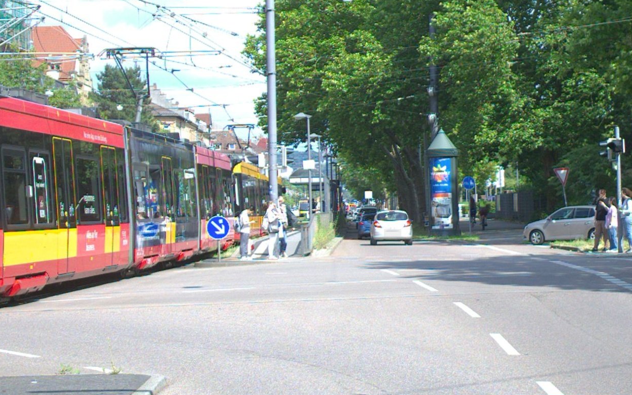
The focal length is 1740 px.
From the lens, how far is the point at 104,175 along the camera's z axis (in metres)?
33.6

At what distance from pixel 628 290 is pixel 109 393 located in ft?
56.7

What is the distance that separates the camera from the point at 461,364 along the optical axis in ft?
54.2

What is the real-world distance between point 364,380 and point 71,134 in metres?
16.1

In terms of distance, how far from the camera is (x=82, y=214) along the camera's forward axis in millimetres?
30549

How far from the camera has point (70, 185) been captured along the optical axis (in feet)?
97.6

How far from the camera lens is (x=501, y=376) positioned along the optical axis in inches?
603

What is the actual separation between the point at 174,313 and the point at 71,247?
18.2ft

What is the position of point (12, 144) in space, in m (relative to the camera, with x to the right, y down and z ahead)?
(-4.52, -0.78, 26.19)

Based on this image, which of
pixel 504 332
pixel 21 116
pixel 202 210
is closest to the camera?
pixel 504 332

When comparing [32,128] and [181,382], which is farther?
[32,128]

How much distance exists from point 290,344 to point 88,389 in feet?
19.7

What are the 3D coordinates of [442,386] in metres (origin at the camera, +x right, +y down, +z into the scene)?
(1.05, 1.55, 14.45)

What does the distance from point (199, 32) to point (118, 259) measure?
58.1 ft

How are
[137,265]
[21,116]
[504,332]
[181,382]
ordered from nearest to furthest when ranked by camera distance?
[181,382]
[504,332]
[21,116]
[137,265]

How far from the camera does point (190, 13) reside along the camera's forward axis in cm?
4946

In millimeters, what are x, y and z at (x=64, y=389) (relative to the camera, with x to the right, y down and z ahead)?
(-1936, 1474, 13489)

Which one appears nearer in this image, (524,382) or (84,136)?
(524,382)

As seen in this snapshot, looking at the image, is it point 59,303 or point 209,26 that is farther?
point 209,26

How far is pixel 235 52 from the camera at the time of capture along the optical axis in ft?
166

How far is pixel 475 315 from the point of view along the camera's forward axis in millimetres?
23781

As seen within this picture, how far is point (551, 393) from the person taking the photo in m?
13.8

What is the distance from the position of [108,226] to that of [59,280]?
3.61 meters
